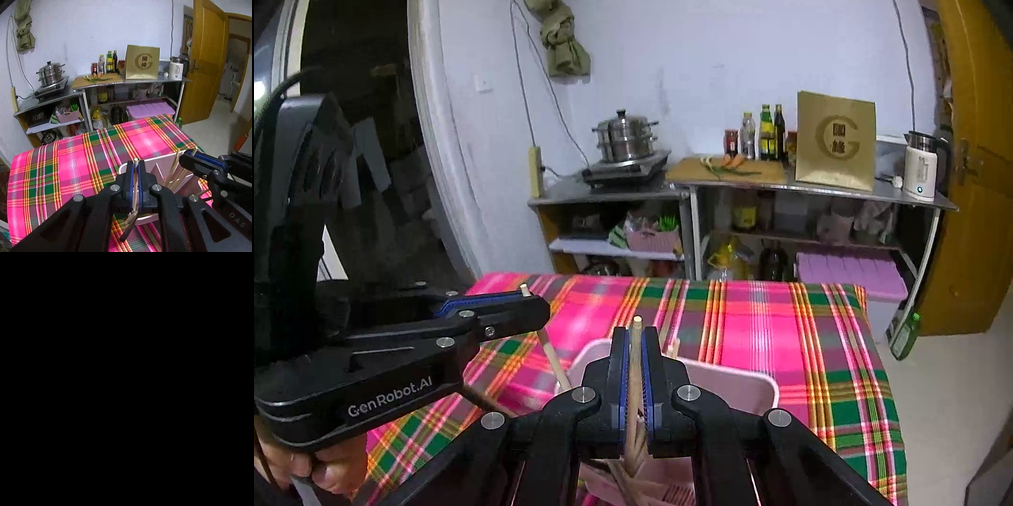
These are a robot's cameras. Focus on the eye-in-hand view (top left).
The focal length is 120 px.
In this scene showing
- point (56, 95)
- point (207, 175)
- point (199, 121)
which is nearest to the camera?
point (207, 175)

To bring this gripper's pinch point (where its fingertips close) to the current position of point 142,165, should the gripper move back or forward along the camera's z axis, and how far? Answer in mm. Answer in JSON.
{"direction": "back", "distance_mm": 20}

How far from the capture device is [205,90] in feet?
4.47

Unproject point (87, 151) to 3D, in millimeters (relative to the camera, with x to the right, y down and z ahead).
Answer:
(-134, 89, 397)

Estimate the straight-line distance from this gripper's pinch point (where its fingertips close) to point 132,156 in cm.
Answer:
26.1

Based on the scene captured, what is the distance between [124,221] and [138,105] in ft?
4.23

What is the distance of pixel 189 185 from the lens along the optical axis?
20.7cm

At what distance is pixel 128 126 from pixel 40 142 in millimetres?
1247

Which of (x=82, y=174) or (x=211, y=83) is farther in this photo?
(x=211, y=83)

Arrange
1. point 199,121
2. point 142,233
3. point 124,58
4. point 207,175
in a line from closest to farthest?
point 207,175
point 142,233
point 124,58
point 199,121

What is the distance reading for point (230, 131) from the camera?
4.940 ft

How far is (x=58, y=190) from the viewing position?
276 mm

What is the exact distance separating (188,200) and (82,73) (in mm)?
1431

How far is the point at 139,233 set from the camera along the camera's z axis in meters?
0.19

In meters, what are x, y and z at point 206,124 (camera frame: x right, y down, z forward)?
(1.342, -0.050, 1.661)

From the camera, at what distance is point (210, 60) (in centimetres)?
108.6

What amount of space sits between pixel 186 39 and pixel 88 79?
1344 mm

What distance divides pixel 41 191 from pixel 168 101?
1576mm

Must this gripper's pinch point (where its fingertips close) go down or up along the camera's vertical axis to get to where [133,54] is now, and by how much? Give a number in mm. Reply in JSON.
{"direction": "up", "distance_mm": 630}

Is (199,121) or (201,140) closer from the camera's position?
(201,140)

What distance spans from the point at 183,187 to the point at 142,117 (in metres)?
1.03

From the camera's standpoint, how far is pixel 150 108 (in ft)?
4.45

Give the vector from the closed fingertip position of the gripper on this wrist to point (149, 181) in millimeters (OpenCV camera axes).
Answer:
(8, 1, -43)

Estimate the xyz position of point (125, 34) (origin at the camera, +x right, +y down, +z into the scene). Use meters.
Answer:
(-0.031, -1.039, 1.061)

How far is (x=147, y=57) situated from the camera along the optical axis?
875 millimetres

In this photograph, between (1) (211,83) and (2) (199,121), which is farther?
(2) (199,121)

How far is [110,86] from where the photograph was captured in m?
1.29
